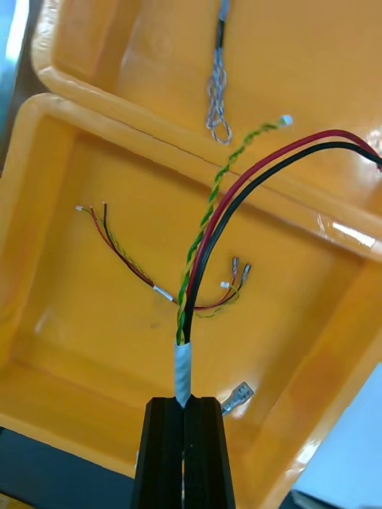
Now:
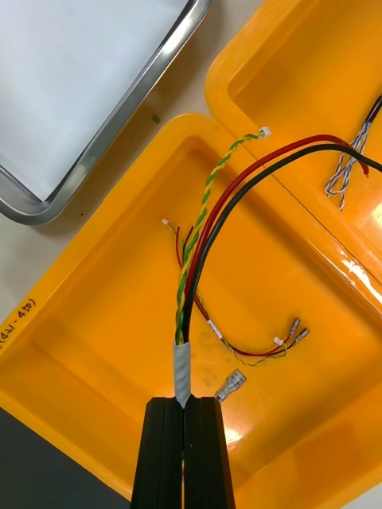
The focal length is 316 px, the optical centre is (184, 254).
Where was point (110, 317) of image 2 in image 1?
[69, 313]
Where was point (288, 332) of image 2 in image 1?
[232, 274]
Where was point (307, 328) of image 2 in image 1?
[248, 264]
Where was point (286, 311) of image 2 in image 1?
[221, 253]
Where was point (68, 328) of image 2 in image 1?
[37, 335]
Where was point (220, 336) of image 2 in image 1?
[170, 299]
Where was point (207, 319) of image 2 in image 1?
[152, 286]
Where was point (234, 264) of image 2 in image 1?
[154, 225]
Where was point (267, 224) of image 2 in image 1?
[168, 177]
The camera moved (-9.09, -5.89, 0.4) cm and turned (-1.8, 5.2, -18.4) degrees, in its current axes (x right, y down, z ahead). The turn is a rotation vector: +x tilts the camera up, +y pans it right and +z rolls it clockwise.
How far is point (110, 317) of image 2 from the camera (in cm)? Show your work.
Same point in image 1: (69, 313)
Lens distortion: small
Without the rotation = (69, 313) rotated by (1.8, -5.2, 18.4) degrees = (24, 260)
Disparity in x = 24 - 110 = -86 px
Pixels from centre = 24 - 184 = -160 px
Depth = (focal length * move right - pixels from centre * move ahead) / disparity = (316 * (-9.09) - (-160) * 0.4) / (-86) = (-2872.44 - (-64)) / (-86) = -2808.44 / (-86) = 32.7 cm
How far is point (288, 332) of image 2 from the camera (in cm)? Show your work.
Same point in image 1: (232, 274)
Lens distortion: small
Without the rotation = (232, 274) rotated by (1.8, -5.2, 18.4) degrees = (196, 274)
Disparity in x = 196 - 288 = -92 px
Pixels from centre = 196 - 184 = 12 px
Depth = (focal length * move right - pixels from centre * move ahead) / disparity = (316 * (-9.09) - 12 * 0.4) / (-92) = (-2872.44 - 4.8) / (-92) = -2877.24 / (-92) = 31.3 cm
